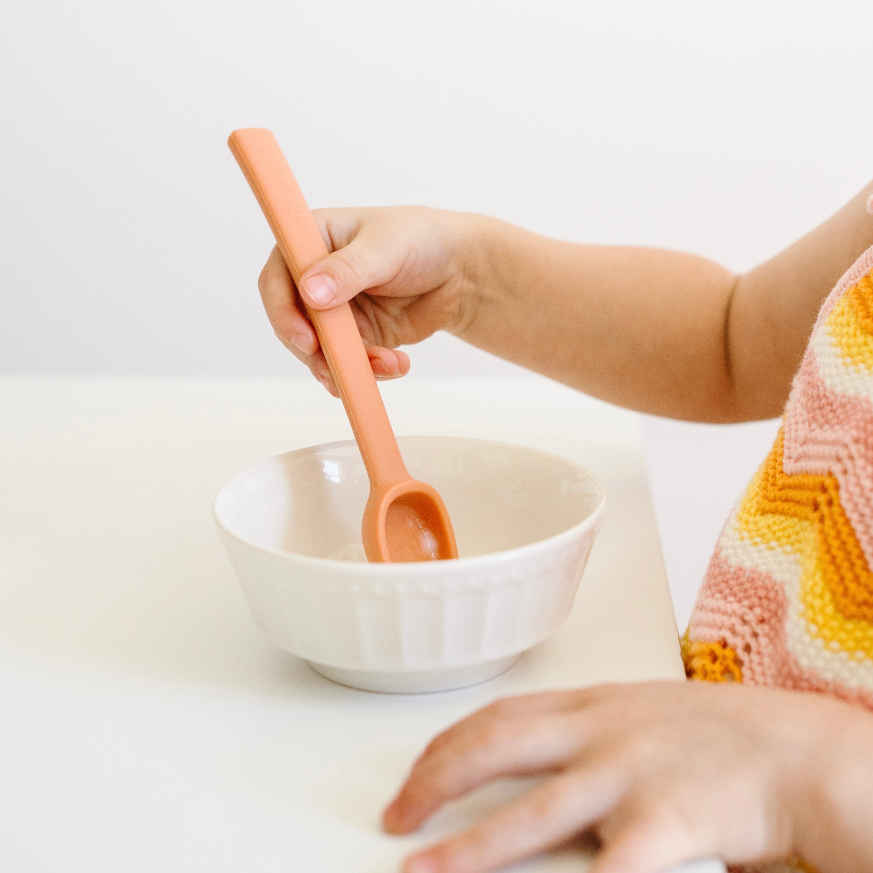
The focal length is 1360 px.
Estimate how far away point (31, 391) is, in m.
0.70
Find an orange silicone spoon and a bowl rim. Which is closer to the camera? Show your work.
Orange silicone spoon: at (336, 330), depth ≈ 46.5 cm
Bowl rim: at (418, 567), depth ≈ 35.1 cm
Compare the depths: 35.1 < 46.5
Closer: bowl rim
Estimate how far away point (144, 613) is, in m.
0.43
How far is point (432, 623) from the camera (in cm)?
35.8
